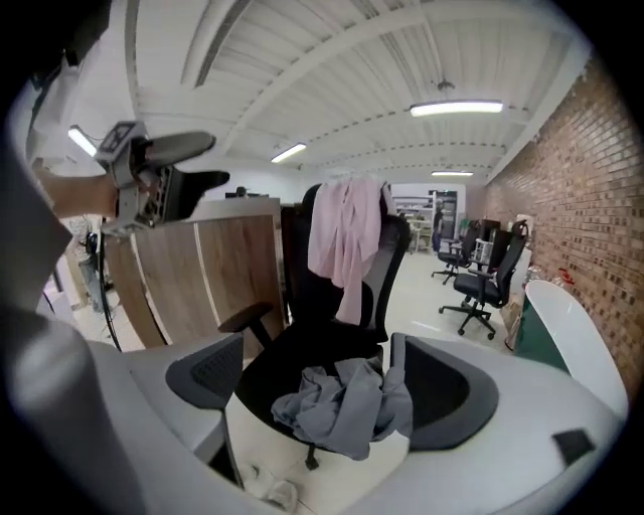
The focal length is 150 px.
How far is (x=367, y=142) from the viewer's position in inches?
120.73

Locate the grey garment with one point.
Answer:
(348, 403)

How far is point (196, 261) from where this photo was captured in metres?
0.557

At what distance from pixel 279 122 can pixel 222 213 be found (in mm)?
3007

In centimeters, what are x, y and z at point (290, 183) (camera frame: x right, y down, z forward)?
(-117.7, -264.6, 479.6)

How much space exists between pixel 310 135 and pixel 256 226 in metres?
3.474

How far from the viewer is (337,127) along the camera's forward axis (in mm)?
2505

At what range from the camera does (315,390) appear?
1.266ft

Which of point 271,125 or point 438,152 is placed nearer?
point 271,125

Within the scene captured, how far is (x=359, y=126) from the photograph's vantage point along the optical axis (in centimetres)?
240.1

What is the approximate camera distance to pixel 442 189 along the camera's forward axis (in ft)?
13.572

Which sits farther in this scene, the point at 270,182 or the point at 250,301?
the point at 270,182

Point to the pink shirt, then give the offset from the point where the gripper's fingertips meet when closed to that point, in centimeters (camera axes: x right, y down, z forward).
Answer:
[348,237], offset (9.0, -13.2, 41.2)

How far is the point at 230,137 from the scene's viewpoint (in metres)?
2.325

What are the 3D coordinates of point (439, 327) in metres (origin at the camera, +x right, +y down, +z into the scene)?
(1.166, 0.680, 1.256)

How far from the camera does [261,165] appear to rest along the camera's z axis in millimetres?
3889

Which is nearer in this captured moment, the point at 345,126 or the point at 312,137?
the point at 345,126

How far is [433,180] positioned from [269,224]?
19.364 feet

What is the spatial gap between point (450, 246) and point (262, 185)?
16.354 ft
